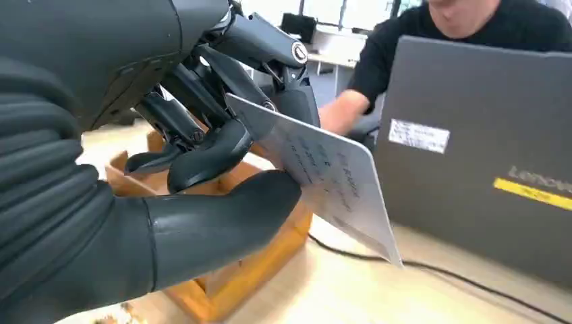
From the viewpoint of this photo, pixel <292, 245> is 13.1 inches away.
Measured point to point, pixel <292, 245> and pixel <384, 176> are 5.8 inches apart.
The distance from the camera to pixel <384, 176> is 14.6 inches.
